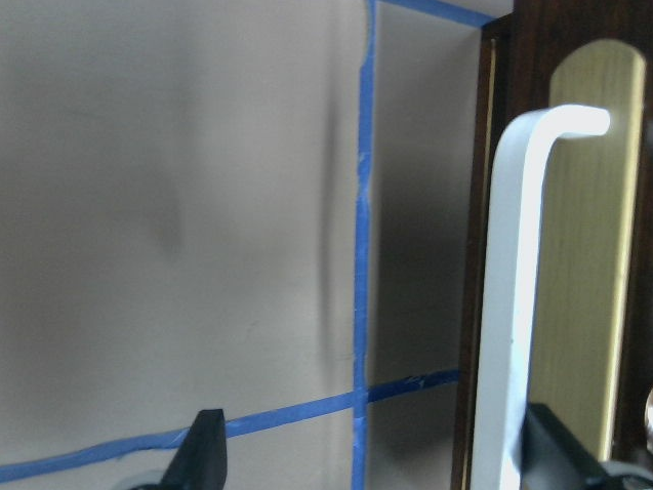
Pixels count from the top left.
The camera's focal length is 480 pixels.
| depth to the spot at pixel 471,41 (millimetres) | 311 |
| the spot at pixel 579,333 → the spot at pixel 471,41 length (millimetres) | 220 |
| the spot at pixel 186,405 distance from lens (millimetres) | 242 |
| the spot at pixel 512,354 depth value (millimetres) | 138 |
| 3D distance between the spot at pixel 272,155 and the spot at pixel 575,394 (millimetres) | 176 |
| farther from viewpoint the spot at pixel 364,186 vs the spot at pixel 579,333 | spot at pixel 364,186 |
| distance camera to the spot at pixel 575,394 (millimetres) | 165 |
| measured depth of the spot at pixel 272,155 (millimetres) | 252 |
